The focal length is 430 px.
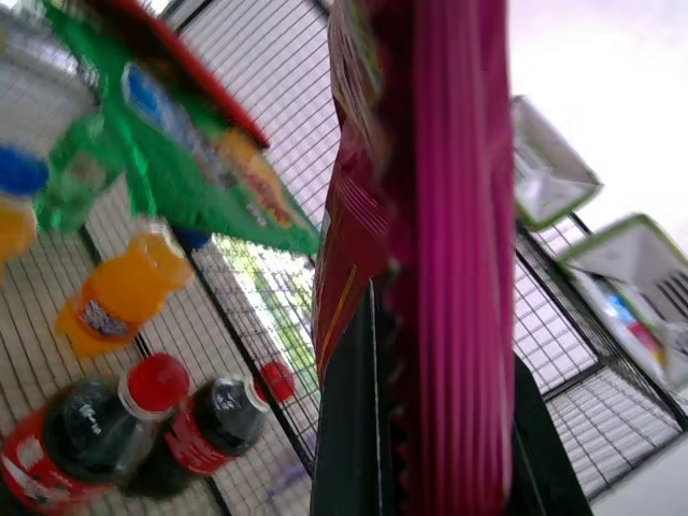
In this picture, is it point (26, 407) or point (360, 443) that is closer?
point (360, 443)

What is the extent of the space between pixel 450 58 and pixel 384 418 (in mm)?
55

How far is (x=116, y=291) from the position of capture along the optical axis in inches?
13.04

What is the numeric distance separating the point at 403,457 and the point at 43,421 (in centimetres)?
25.2

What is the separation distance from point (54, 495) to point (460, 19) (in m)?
0.30

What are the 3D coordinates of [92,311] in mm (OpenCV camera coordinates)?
(-198, 44, 342)

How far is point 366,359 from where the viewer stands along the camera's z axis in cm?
6.9

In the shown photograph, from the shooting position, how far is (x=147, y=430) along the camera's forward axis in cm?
25.0

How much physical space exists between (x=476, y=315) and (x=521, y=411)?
1.8cm

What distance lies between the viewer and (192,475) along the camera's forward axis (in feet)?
1.05

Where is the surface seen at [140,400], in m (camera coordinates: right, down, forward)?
(-0.113, 0.082, 0.241)

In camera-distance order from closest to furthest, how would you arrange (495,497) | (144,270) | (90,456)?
1. (495,497)
2. (90,456)
3. (144,270)

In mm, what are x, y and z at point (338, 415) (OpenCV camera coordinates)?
(0, 24, 65)

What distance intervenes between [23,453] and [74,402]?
0.127ft

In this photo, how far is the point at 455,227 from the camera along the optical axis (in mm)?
62

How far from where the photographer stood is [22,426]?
0.24m

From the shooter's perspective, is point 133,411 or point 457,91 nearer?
point 457,91

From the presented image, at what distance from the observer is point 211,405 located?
296 millimetres

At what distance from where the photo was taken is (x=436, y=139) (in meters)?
0.06

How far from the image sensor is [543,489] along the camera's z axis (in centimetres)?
5.7

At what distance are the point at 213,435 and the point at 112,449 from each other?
74 millimetres

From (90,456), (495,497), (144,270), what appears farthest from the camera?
(144,270)

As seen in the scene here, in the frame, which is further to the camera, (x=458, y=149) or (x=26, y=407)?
(x=26, y=407)
